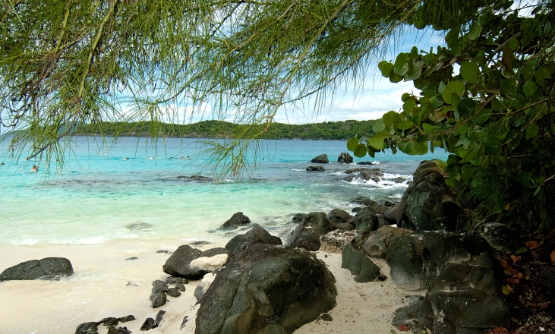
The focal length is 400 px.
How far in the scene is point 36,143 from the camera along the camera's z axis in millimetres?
1672

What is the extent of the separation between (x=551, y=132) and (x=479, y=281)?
1.08 m

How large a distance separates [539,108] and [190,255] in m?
4.44

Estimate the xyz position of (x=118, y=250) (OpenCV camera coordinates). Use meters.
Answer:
(-2.75, 1.43, 6.88)

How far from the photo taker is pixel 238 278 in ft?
9.78

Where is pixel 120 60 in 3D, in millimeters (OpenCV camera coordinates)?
(-752, -511, 1872)

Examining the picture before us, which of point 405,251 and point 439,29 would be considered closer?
point 439,29

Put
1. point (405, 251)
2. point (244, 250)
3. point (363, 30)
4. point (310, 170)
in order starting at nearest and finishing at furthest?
point (363, 30), point (405, 251), point (244, 250), point (310, 170)

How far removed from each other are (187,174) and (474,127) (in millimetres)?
17418

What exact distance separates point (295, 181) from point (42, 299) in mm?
12590

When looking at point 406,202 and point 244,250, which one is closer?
point 244,250

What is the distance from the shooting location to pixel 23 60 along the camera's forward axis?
64.8 inches

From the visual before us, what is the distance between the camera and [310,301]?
2.81 m

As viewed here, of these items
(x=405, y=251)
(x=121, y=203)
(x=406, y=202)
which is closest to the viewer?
(x=405, y=251)

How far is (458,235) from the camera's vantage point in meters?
2.85

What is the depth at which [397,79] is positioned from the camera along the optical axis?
232cm

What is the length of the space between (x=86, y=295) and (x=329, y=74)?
3.99 m

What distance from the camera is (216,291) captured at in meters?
2.97

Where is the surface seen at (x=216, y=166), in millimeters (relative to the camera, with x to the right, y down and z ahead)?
(-313, -4, 2017)

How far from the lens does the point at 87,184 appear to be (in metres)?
15.2

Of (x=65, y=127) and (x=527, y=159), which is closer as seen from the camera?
(x=65, y=127)

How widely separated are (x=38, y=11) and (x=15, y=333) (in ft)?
11.3

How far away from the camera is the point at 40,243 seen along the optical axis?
7568 millimetres
